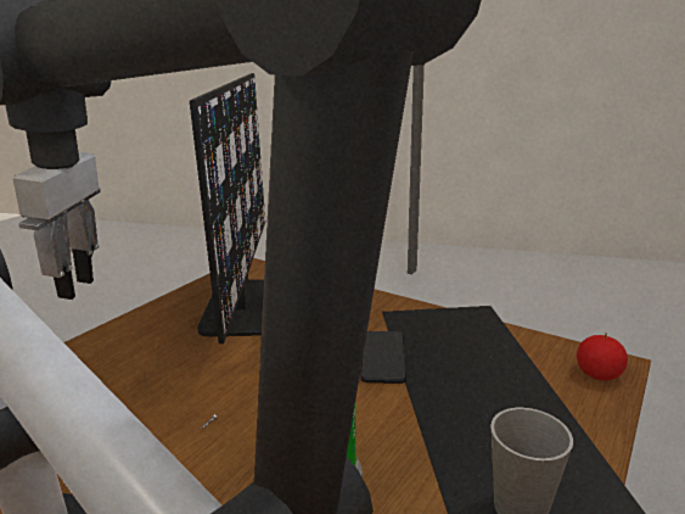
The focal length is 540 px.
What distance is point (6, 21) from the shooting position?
45.5 cm

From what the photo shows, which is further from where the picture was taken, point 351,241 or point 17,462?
point 17,462

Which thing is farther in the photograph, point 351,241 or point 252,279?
point 252,279

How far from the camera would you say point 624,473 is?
2.075 ft

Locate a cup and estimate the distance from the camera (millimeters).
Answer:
[525,475], 525 millimeters

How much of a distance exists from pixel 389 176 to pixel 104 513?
233mm

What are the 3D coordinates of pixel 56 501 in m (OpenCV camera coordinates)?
(-0.279, 0.238, 0.521)

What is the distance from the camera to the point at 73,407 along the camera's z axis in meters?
0.319

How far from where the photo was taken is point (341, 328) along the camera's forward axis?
32.8 cm

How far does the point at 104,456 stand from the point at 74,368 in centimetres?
8.4

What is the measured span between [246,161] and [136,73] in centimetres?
59.7

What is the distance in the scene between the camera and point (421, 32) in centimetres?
25.8

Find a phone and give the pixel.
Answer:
(383,358)

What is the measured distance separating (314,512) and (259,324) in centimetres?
56.3

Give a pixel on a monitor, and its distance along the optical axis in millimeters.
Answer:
(230, 205), 827 millimeters

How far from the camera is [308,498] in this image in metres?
0.399

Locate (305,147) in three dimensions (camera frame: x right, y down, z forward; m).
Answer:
(-0.019, -0.056, 0.274)

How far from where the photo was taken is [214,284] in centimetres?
72.1

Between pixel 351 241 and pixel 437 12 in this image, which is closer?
pixel 437 12

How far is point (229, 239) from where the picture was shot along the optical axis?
811mm
